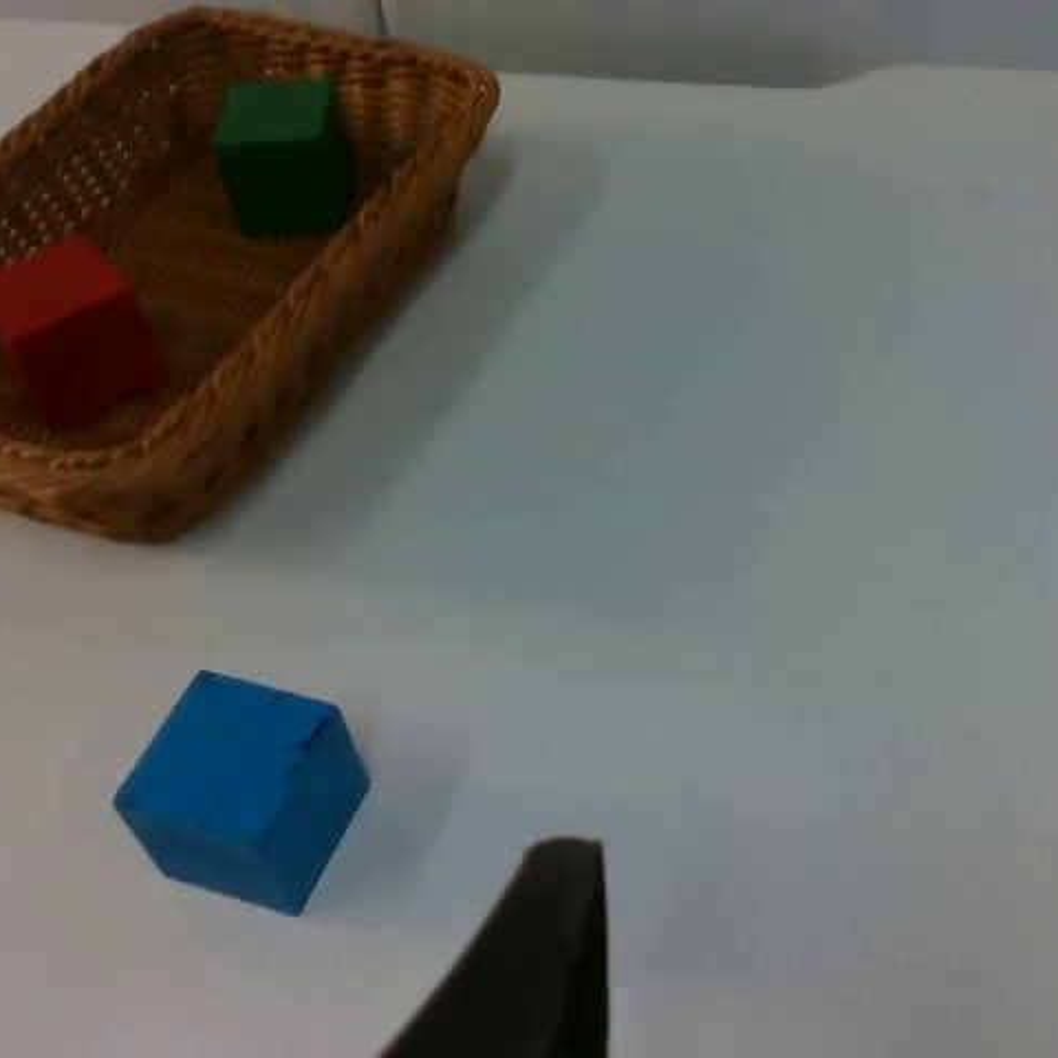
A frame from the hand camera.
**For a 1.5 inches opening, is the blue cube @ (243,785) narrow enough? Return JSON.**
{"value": false}

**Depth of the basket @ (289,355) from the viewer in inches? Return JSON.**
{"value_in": 20.0}

